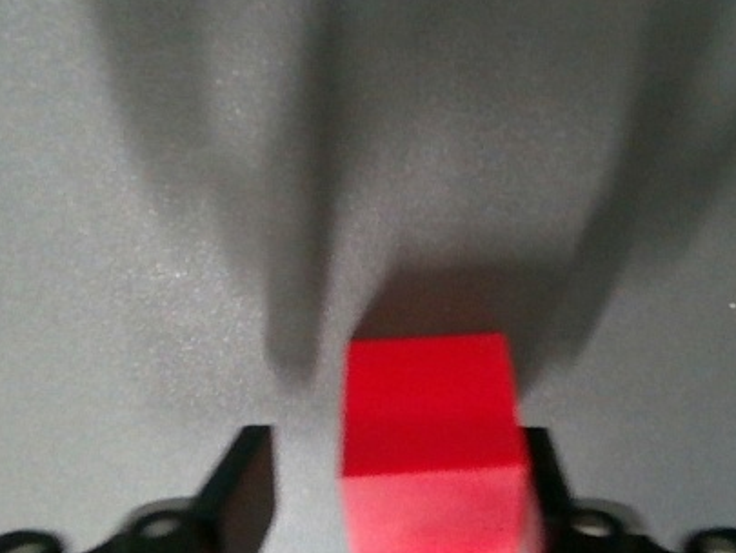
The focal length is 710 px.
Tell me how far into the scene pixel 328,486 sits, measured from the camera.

194 millimetres

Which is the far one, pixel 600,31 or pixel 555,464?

pixel 555,464

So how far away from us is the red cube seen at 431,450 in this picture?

133 millimetres

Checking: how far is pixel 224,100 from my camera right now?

121 millimetres

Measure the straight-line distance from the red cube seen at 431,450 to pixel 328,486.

68 millimetres

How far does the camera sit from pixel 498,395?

142 millimetres

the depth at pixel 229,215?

137 millimetres

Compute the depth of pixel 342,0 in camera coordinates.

109 millimetres

